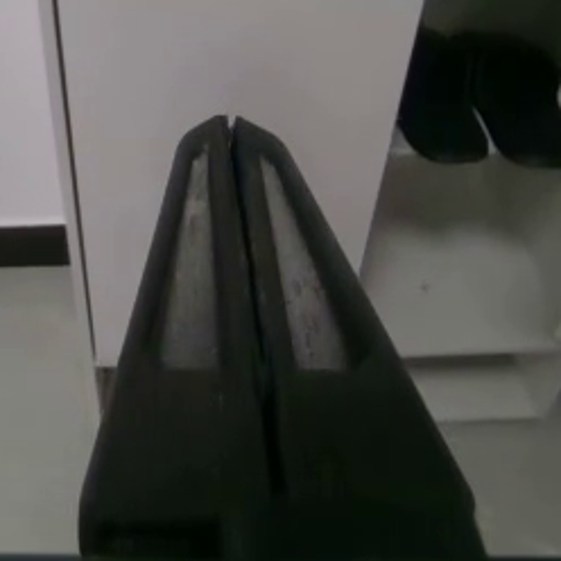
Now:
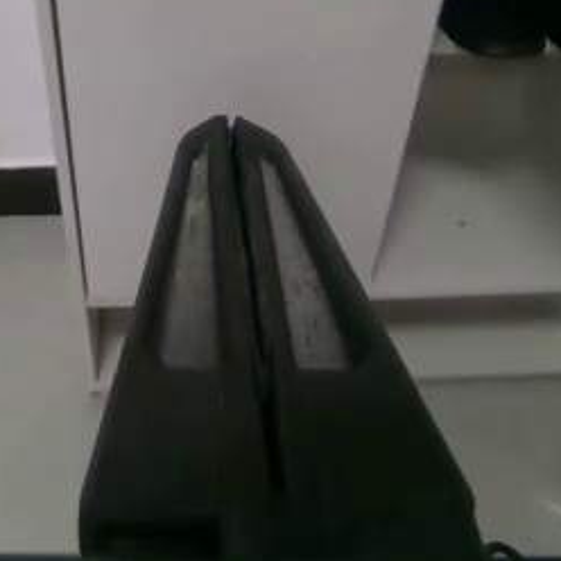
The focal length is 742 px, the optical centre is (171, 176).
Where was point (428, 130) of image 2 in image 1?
[399, 196]
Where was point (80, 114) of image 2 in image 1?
[88, 220]
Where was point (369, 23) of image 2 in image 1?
[331, 149]
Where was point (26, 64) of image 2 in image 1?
[38, 139]
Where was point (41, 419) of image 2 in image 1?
[52, 459]
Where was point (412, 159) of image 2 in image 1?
[383, 225]
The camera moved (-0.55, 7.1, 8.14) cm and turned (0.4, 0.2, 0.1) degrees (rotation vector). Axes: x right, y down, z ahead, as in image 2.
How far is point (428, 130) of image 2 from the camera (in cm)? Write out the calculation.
In image 1: (399, 196)
Lens distortion: small
With the camera's turn undone = (399, 196) rotated by (-0.4, -0.2, -0.1) degrees = (396, 201)
Shift in y = 201 − 130 = 71 px
Pixels from centre = 201 − 176 = 25 px
Depth = (focal length × move down − pixels from centre × move ahead) ÷ shift = (742 × 7.1 − 25 × 8.14) ÷ 71 = (5268.2 − 203.5) ÷ 71 = 5064.7 ÷ 71 = 71.3 cm
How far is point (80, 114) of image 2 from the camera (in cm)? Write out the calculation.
In image 1: (88, 220)
Lens distortion: small
With the camera's turn undone = (88, 220) rotated by (-0.4, -0.2, -0.1) degrees = (85, 225)
Shift in y = 225 − 114 = 111 px
Pixels from centre = 225 − 176 = 49 px
Depth = (focal length × move down − pixels from centre × move ahead) ÷ shift = (742 × 7.1 − 49 × 8.14) ÷ 111 = (5268.2 − 398.86) ÷ 111 = 4869.34 ÷ 111 = 43.9 cm
